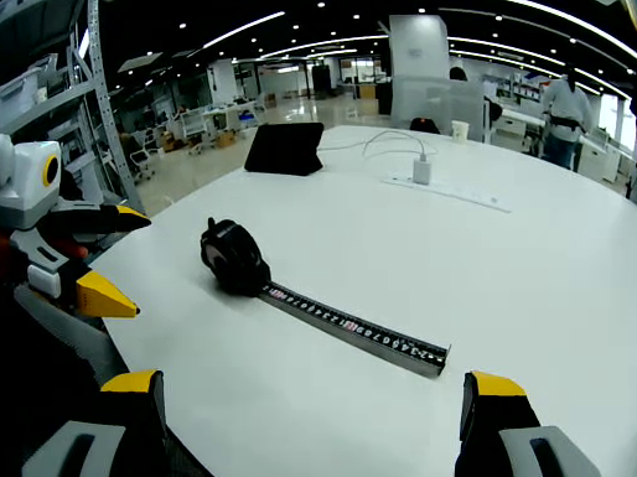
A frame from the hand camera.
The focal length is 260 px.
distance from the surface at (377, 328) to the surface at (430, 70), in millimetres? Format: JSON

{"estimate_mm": 5061}

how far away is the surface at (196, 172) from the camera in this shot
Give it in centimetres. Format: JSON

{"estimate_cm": 305.5}

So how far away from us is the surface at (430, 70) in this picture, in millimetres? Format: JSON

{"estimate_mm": 3703}

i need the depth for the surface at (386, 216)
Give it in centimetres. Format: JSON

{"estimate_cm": 44.1}

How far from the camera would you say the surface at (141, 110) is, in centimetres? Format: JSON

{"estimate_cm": 431.0}

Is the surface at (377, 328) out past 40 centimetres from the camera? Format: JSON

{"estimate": false}

